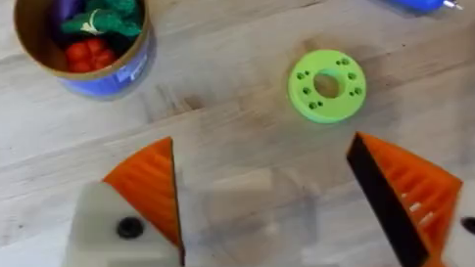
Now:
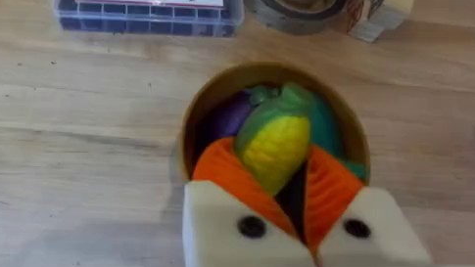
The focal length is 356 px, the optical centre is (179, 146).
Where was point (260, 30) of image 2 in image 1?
out of view
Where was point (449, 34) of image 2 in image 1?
out of view
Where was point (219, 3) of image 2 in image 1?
out of view
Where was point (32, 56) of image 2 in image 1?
out of view
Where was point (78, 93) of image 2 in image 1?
out of view
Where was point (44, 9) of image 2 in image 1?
out of view
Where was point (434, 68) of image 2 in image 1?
out of view
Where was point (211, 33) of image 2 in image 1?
out of view
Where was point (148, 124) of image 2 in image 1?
hidden
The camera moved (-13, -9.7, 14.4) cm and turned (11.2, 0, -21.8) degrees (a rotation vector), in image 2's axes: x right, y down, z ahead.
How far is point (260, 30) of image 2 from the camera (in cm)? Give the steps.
Match in image 1: out of view, so can't triangulate
Estimated depth ≈ 44.7 cm
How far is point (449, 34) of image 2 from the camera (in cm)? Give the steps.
Match in image 1: out of view, so can't triangulate
Estimated depth ≈ 47.9 cm
